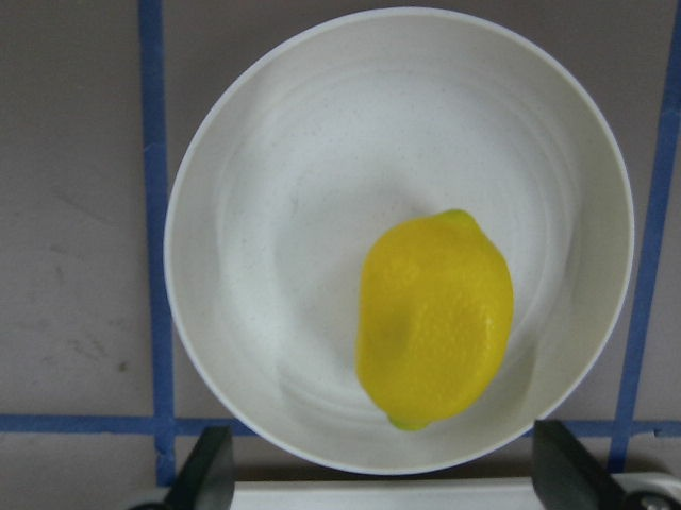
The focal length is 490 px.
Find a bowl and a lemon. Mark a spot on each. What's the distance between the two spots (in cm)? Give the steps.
Bowl: pixel (384, 117), depth ≈ 21.4 cm
Lemon: pixel (443, 329), depth ≈ 20.4 cm
Offset across the image ≈ 9.4 cm
Depth offset = 21.4 - 20.4 = 1.0 cm
Straight-line distance = sqrt(offset across the image^2 + depth offset^2) = sqrt(9.4^2 + 1.0^2) = 9.5 cm
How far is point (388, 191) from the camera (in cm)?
22.1
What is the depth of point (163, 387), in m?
0.24
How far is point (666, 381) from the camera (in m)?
0.25
